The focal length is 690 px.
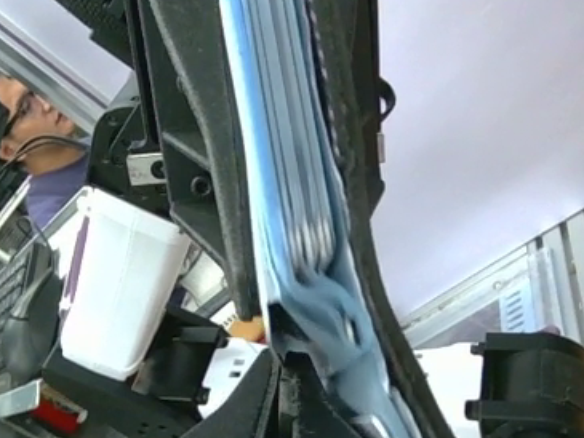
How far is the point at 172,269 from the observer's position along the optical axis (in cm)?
39.0

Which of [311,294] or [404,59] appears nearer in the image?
[311,294]

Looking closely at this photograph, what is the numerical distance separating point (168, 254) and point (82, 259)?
6.2cm

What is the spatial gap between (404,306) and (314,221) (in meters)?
0.747

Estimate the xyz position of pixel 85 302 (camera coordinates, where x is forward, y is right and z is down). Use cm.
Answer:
(41.9, -12.5, 5.2)

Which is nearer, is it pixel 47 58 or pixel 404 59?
pixel 404 59

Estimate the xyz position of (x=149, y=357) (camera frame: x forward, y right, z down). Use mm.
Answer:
(491, -102, 100)

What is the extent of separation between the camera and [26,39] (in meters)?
0.688

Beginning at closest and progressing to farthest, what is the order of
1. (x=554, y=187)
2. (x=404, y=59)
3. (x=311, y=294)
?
(x=311, y=294) → (x=404, y=59) → (x=554, y=187)

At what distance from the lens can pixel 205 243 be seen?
189 millimetres

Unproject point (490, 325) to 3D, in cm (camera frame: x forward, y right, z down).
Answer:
(69.9, 20.6, 11.0)

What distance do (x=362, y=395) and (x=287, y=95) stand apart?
0.157 ft

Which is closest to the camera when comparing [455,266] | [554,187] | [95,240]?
[95,240]

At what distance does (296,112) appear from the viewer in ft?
0.340

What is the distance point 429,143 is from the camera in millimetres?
690

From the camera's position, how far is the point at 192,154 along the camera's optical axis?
0.631 ft

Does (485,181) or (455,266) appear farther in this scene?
(455,266)

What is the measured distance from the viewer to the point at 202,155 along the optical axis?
0.189 meters

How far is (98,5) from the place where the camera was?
284mm

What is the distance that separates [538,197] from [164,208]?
47.5 cm

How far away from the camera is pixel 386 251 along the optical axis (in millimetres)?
784

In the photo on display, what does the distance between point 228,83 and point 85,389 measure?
1.167ft

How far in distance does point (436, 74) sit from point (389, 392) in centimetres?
57.3
